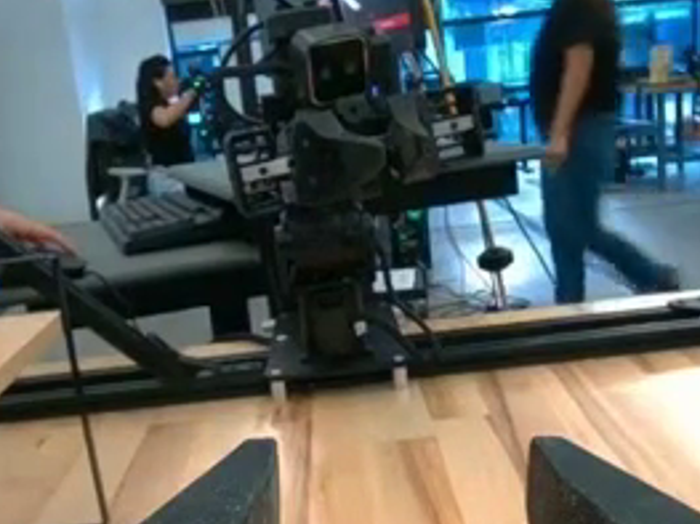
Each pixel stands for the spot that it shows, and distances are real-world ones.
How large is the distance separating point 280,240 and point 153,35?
468.6 centimetres

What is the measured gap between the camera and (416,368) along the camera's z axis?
77.7cm

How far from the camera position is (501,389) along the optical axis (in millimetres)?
721

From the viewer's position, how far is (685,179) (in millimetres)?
5698

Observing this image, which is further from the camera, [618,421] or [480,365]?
[480,365]

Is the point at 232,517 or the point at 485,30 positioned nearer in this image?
the point at 232,517

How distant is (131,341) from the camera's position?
0.771m

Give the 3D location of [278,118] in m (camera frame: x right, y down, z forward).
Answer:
(-0.054, -0.107, 0.654)

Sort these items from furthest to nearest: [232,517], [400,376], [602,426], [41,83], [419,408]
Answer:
[41,83], [400,376], [419,408], [602,426], [232,517]

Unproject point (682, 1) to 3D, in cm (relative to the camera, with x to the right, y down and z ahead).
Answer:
(204.9, -159.9, 544.0)

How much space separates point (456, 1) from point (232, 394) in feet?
16.017

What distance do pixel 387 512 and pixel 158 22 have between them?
494.6 cm

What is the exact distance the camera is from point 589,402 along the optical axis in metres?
0.676

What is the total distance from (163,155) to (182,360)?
3253mm

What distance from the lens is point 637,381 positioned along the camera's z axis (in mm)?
711

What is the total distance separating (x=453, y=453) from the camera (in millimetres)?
606

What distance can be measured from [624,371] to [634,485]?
0.682 metres

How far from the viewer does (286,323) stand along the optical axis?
82.8cm

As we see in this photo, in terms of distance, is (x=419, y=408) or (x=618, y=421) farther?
(x=419, y=408)

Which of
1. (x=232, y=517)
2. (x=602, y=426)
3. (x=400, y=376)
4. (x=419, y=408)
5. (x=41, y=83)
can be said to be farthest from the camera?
(x=41, y=83)

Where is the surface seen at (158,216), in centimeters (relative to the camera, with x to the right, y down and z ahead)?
(-27.1, -6.2, 121.5)

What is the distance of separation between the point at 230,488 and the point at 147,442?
631 millimetres

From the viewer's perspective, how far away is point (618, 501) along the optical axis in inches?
3.32
